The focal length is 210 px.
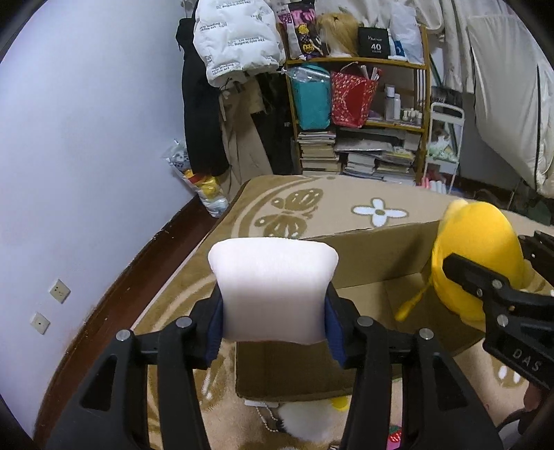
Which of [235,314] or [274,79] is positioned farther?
[274,79]

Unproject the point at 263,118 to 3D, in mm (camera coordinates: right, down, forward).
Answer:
(-54, -557, 1009)

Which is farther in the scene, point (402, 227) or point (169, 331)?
point (402, 227)

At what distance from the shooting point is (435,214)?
1.165ft

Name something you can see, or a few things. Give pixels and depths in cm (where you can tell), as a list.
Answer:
- open cardboard box (374, 256): 22.7 cm
- yellow plush toy (478, 260)
- cluttered shelf (360, 114): 80.2 cm
- beige patterned carpet (346, 201): 43.2 cm
- white soft foam block (274, 273): 10.0 cm
- white fluffy toy (301, 419)

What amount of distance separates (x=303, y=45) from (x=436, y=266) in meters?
1.024

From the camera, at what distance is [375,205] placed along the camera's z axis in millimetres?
405

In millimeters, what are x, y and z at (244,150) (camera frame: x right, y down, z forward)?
(-150, -387, 1036)

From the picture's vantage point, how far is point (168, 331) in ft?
0.220

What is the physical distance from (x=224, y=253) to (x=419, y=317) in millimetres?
269

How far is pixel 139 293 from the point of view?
892mm

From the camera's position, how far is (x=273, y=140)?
107.9 centimetres

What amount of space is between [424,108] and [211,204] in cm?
123.7

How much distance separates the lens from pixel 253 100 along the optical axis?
91.1 centimetres

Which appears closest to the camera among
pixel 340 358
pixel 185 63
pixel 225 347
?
pixel 340 358

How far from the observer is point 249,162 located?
1.082 m

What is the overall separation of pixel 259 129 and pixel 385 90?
0.684m

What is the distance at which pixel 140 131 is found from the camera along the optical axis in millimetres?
810
